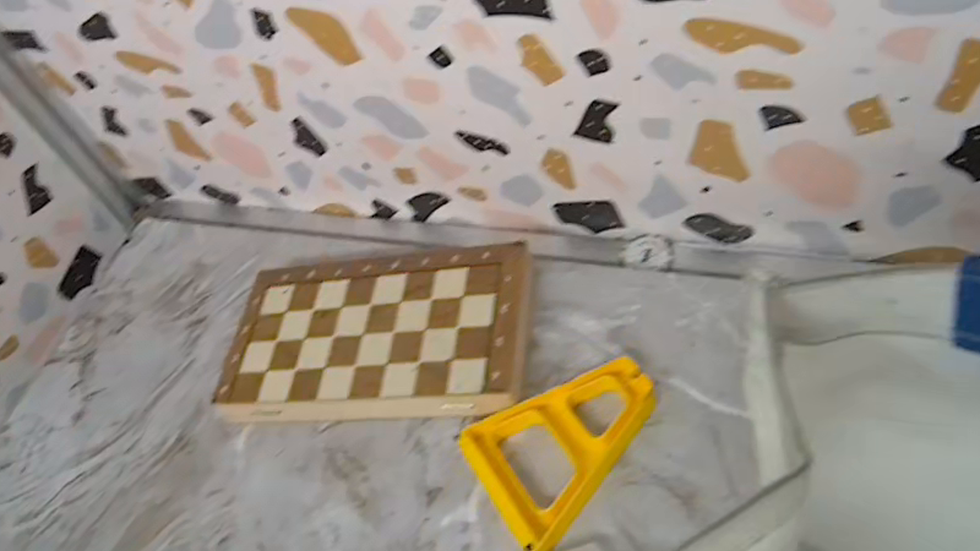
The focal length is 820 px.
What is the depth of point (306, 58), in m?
0.639
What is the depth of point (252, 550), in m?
0.568
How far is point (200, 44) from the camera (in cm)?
67.0
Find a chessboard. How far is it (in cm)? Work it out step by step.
Position in the image: (365, 338)
Edge pixels: (369, 257), (375, 417)
Span in the image = √((375 - 369)² + (417 - 257)²) = 160 px
True span ≈ 12.6 cm
Distance = focal length · true span / span in the image = 820 · 12.6 / 160 = 64.6 cm
